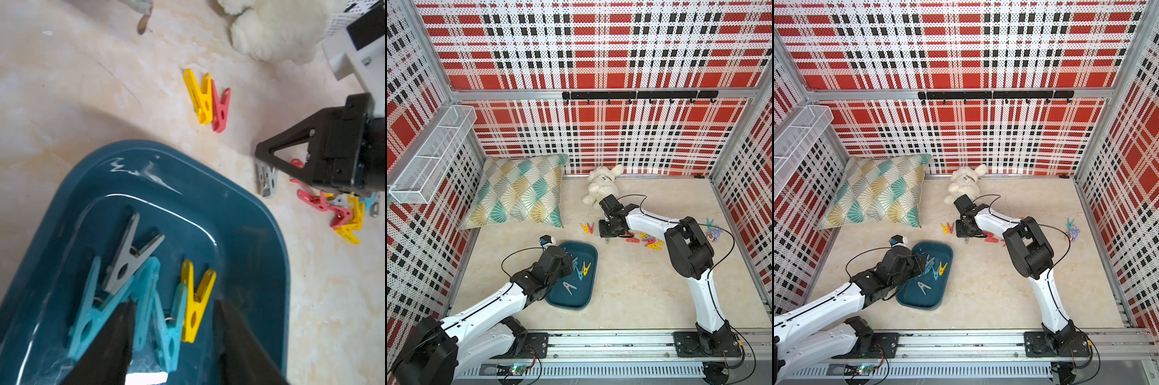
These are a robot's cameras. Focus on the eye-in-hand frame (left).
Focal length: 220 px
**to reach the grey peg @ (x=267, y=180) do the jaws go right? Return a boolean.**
True

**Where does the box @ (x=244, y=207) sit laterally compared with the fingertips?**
Right: 53 millimeters.

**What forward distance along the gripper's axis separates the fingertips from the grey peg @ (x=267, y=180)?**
About 170 millimeters.

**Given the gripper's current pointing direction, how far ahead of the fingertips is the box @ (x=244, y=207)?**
About 75 millimeters.

